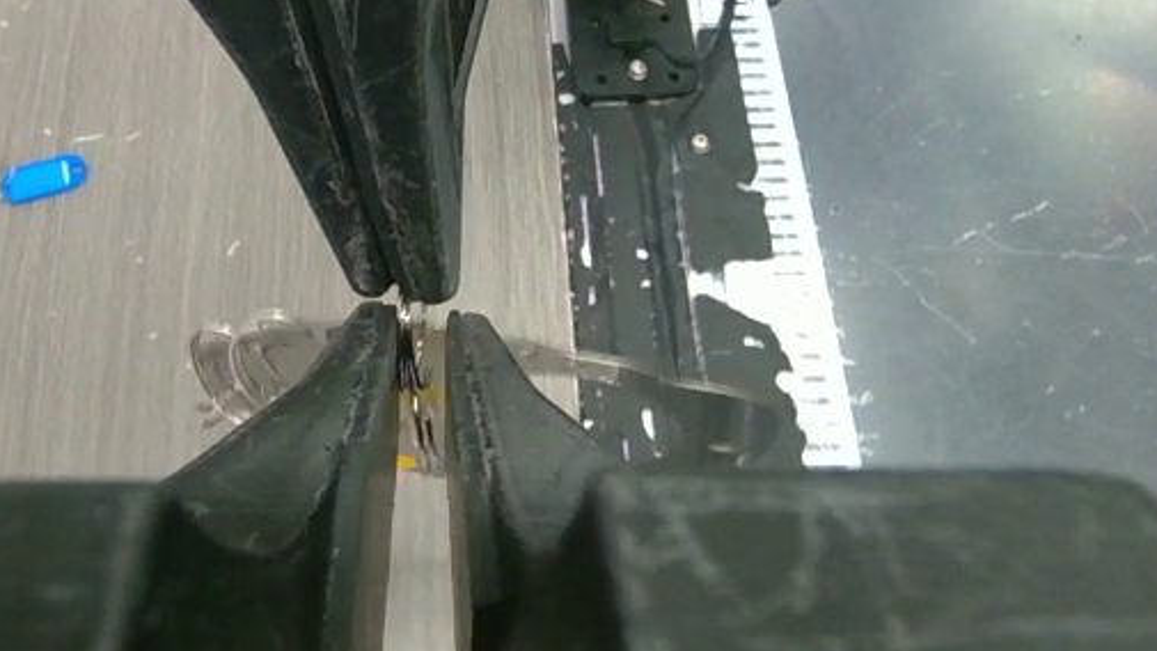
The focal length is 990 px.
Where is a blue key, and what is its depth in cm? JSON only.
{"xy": [37, 179], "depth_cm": 55.0}
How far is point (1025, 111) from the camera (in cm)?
54.0
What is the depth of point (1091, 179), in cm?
51.8
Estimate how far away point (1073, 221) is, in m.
0.509
